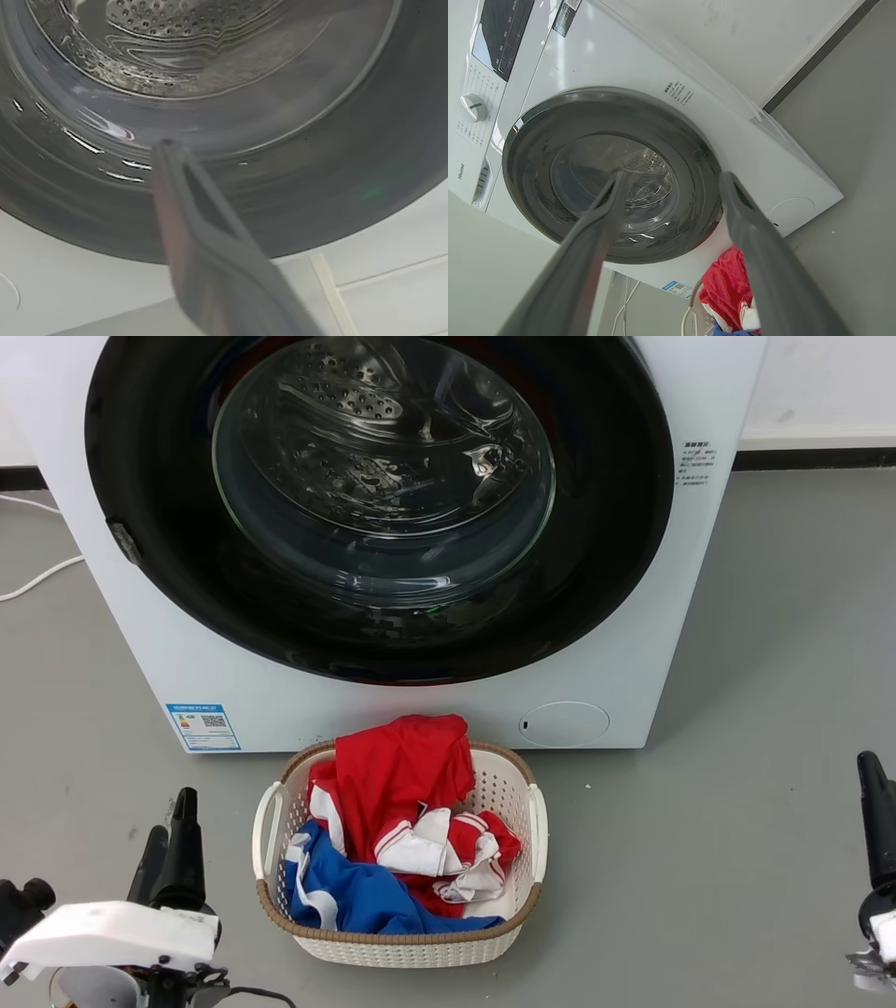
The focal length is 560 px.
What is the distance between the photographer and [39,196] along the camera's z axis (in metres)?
0.482

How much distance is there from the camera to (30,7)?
450 millimetres

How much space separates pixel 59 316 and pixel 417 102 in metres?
0.453

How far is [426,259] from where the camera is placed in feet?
6.684

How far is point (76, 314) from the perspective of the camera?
0.662 meters

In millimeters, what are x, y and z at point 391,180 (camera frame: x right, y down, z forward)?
(128, 9, 499)

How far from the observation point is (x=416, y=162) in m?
0.489

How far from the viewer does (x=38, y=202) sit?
485 mm

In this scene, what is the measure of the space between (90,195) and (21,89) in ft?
0.373

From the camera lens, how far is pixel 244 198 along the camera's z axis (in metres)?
0.519

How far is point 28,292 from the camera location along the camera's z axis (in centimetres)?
63.6

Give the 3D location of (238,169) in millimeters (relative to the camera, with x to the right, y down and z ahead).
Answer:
(10, 2, 517)

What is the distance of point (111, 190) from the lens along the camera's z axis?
1.646ft

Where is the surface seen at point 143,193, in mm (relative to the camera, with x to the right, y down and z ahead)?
(-73, 23, 509)
